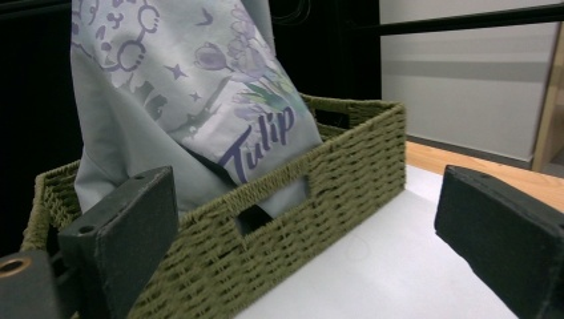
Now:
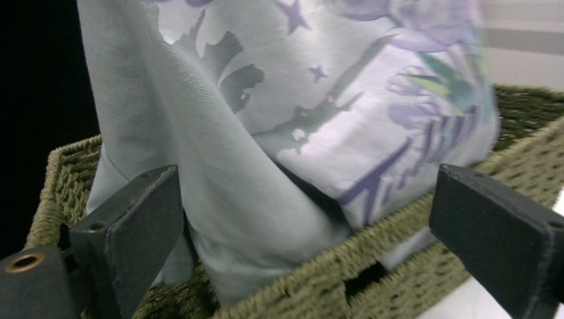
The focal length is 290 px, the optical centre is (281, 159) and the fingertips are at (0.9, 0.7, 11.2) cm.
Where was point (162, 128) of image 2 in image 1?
[118, 133]
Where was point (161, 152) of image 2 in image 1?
[119, 147]
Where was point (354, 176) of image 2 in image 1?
[224, 148]
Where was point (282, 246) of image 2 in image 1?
[190, 193]
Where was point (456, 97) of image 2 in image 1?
[272, 103]
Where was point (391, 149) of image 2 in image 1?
[241, 132]
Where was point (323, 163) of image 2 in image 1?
[206, 142]
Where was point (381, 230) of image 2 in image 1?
[251, 185]
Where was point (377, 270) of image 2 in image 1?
[261, 216]
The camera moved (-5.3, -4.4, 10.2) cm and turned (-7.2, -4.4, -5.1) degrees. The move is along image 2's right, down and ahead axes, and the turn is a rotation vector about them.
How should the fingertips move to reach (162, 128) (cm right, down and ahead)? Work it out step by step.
Match in image 1: (118, 133)
Lens distortion: small
Corrected for the turn = (118, 133) rotated by (7.2, 4.4, 5.1) degrees = (147, 84)
Parallax in y = 84 - 128 = -44 px
Pixels from centre = 84 - 159 = -75 px
Depth = (focal length × move down - pixels from centre × move ahead) / parallax = (290 × (-4.4) - (-75) × 10.2) / (-44) = (-1276 - (-765)) / (-44) = -511 / (-44) = 11.6 cm
Right of the camera = (x - centre x) × depth / focal length = (162 - 281) × 11.6 / 290 = -4.8 cm
Down from the camera = (y - centre y) × depth / focal length = (128 - 159) × 11.6 / 290 = -1.2 cm
Offset = (right, down, depth) - fingertips = (-4.8, -1.2, 11.6) - (0.9, 0.7, 11.2) = (-5.7, -1.9, 0.4) cm
Between the fingers? no
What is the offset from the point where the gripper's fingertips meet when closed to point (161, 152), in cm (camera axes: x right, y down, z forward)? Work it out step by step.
Match in image 1: (119, 147)
Lens distortion: small
Corrected for the turn = (119, 147) rotated by (7.2, 4.4, 5.1) degrees = (148, 98)
Parallax in y = 98 - 152 = -54 px
Pixels from centre = 98 - 159 = -61 px
Depth = (focal length × move down - pixels from centre × move ahead) / parallax = (290 × (-4.4) - (-61) × 10.2) / (-54) = (-1276 - (-622.2)) / (-54) = -653.8 / (-54) = 12.1 cm
Right of the camera = (x - centre x) × depth / focal length = (161 - 281) × 12.1 / 290 = -5.0 cm
Down from the camera = (y - centre y) × depth / focal length = (152 - 159) × 12.1 / 290 = -0.3 cm
Offset = (right, down, depth) - fingertips = (-5.0, -0.3, 12.1) - (0.9, 0.7, 11.2) = (-5.9, -1.0, 0.9) cm
Between the fingers? no
